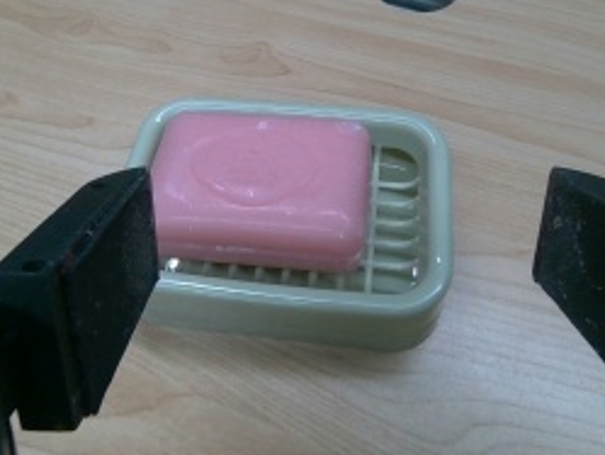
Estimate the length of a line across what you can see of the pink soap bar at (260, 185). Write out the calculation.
Physical size ≈ 5.6 cm
Opposite edges: (256, 265), (264, 114)
Size in the image = √((264 - 256)² + (265 - 114)²) = 151 px
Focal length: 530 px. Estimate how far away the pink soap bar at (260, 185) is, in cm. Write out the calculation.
Distance = focal length × physical size / size in the image = 530 × 5.6 / 151 = 19.7 cm
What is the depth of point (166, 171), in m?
0.186
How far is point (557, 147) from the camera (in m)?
0.236
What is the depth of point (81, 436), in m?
0.178
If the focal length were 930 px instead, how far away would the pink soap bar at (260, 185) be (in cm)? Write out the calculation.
Distance = focal length × physical size / size in the image = 930 × 5.6 / 151 = 34.5 cm
